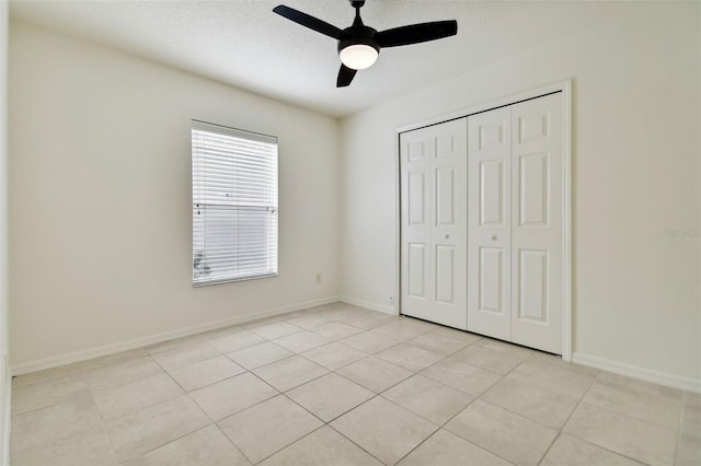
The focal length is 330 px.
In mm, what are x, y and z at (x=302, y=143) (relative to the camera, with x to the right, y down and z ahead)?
(-622, -1165, 4320)

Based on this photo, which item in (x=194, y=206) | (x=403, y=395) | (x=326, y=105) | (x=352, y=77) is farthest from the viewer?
(x=326, y=105)

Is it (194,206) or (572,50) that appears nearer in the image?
(572,50)

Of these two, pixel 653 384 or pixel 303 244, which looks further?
pixel 303 244

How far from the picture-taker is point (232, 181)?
3656mm

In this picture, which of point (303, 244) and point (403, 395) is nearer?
point (403, 395)

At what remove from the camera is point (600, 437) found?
1759 millimetres

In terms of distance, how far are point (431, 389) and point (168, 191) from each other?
9.46 ft

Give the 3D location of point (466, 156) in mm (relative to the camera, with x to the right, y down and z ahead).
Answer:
(1169, -770, 3348)

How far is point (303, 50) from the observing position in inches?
112

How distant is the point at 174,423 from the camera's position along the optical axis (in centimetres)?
188

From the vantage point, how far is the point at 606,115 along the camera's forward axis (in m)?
2.51

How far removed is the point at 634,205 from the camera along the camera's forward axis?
240 cm

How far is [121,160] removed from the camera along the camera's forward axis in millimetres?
2902

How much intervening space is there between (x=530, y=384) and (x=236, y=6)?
3.34 m

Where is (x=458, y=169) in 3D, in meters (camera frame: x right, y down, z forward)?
(1.11, -0.66, 3.41)

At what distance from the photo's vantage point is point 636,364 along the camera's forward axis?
2406mm

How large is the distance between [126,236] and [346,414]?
2.43 metres

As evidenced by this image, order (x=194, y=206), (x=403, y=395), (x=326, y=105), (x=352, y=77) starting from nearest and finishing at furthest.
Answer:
(x=403, y=395) < (x=352, y=77) < (x=194, y=206) < (x=326, y=105)

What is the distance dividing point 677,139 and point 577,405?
6.22 ft

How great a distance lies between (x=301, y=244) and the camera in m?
4.33

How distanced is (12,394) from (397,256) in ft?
11.3

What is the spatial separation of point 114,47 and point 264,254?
2378mm
